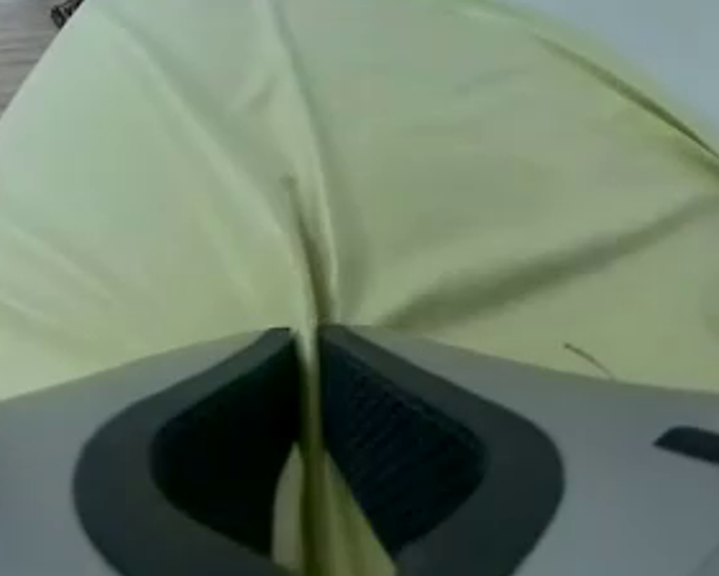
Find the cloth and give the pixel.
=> <313, 136>
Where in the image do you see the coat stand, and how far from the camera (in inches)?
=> can't see any coat stand
